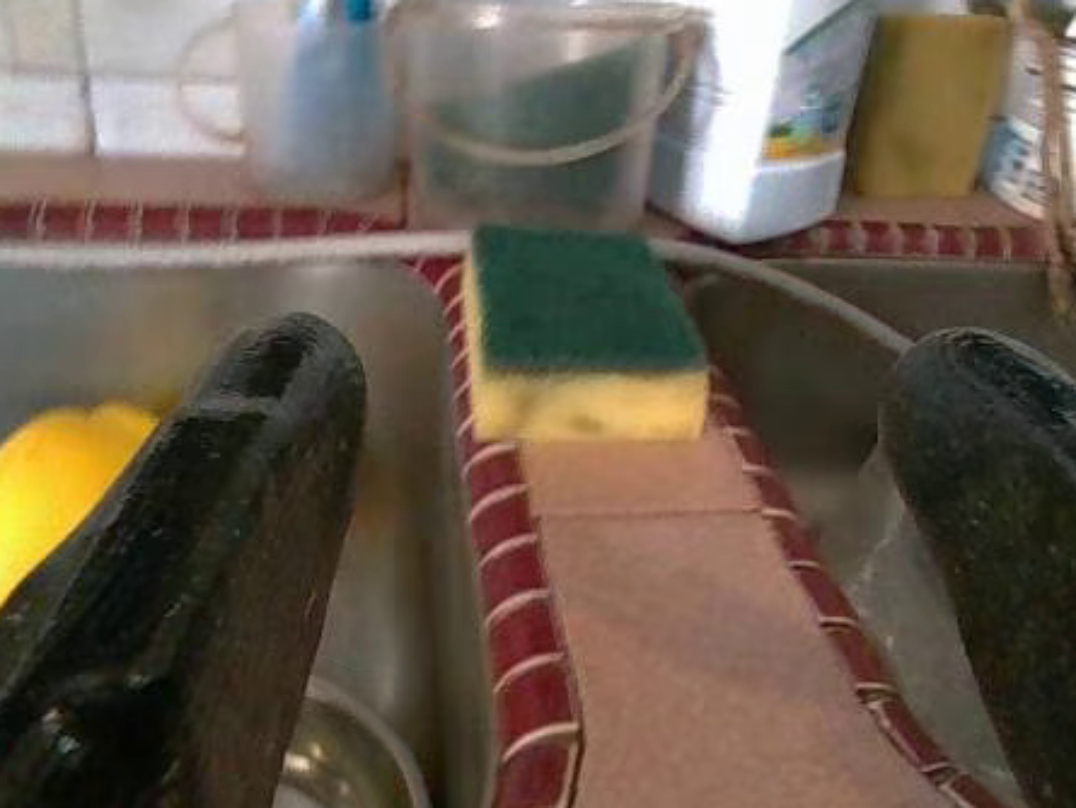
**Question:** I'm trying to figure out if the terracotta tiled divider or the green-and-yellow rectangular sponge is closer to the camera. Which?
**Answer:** the terracotta tiled divider

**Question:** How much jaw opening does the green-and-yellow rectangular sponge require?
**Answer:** ~0.069 metres

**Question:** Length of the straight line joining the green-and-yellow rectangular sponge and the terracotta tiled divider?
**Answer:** ~0.114 metres

